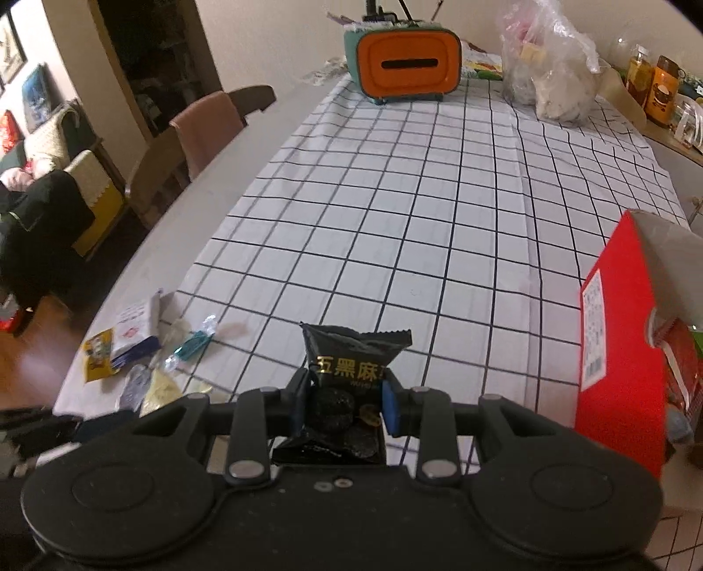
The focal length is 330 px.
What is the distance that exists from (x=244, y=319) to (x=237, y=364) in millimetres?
45

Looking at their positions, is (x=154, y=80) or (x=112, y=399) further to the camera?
(x=154, y=80)

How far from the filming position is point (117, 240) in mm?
1591

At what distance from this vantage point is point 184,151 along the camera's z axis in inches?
23.04

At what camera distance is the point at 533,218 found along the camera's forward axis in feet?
1.05

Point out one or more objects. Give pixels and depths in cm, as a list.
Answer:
- black snack packet [352, 369]: 12.9 cm
- orange-and-teal tissue box [407, 66]: 44.5 cm
- red box [615, 352]: 16.5 cm

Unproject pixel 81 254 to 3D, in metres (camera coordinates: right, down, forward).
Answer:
(-1.385, -0.238, 1.292)

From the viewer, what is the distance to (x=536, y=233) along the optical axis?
306 millimetres

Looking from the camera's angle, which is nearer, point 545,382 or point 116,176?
point 545,382

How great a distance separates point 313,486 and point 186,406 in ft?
0.14

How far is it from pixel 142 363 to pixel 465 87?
719 mm

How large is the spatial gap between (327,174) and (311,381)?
0.33m

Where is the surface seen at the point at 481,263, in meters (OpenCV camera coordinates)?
(0.130, -0.034, 0.293)

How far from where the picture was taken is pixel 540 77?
39.2 cm

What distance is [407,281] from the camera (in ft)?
0.96

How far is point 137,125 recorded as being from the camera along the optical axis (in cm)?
156.5

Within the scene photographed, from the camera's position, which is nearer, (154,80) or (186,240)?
(186,240)

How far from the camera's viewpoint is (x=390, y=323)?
0.27 m
